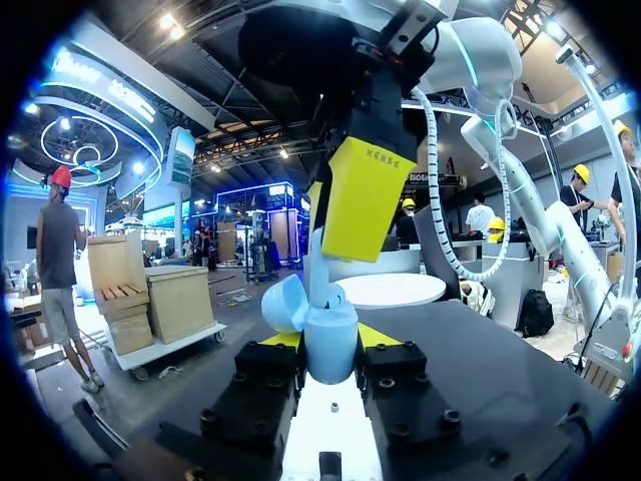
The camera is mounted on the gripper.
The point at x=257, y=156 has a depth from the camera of 5.8 m.
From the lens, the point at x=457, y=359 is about 0.3 m away.
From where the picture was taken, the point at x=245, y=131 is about 5.0 m away.
